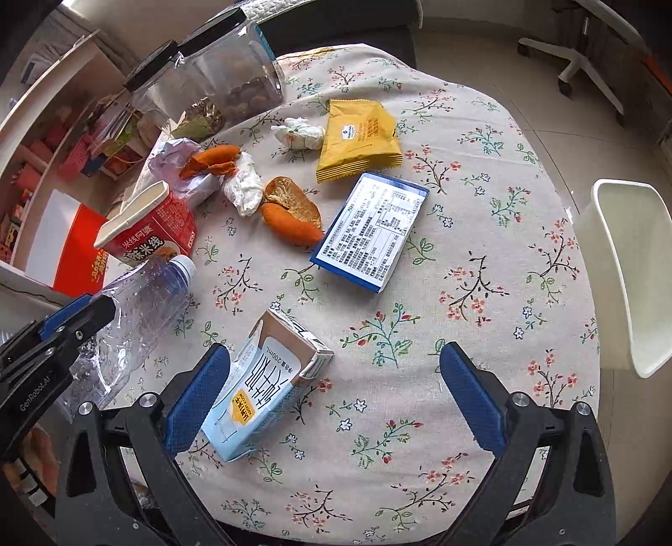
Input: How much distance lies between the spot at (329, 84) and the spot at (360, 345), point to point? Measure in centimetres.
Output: 33 centimetres
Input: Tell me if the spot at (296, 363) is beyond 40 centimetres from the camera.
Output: no
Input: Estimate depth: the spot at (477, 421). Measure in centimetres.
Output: 7 centimetres
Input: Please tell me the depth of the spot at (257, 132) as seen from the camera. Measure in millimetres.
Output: 281 millimetres
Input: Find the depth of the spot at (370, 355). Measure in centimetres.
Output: 18 centimetres
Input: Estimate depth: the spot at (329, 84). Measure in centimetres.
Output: 29 centimetres
